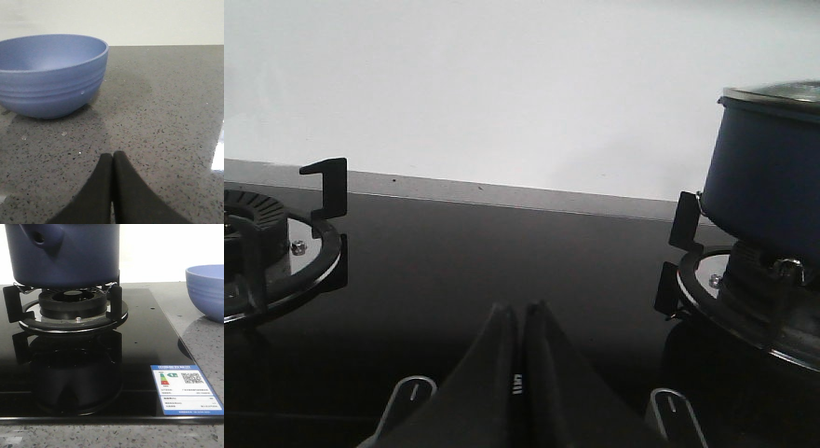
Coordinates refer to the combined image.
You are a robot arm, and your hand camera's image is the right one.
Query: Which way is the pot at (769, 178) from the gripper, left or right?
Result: Right.
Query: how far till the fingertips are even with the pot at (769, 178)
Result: 16.4 cm.
